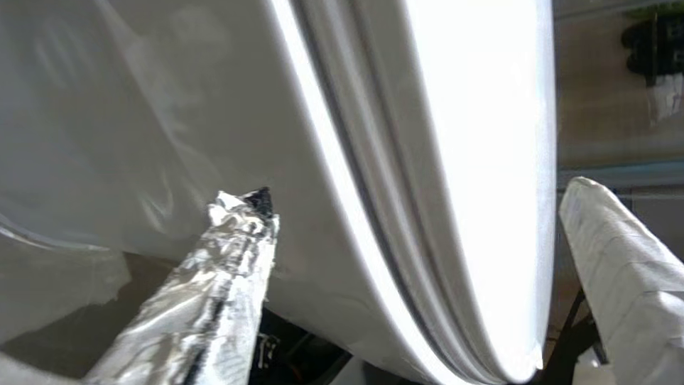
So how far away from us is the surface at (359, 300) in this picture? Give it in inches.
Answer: Close to 8.6 inches.
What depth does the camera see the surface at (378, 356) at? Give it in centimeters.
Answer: I'd say 26.3 centimeters.
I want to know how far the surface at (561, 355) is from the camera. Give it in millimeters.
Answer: Its depth is about 501 millimeters.
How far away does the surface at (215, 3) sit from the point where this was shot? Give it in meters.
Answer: I'd estimate 0.162 meters.
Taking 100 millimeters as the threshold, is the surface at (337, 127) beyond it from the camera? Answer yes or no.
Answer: yes
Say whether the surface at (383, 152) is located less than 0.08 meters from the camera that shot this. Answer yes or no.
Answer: no
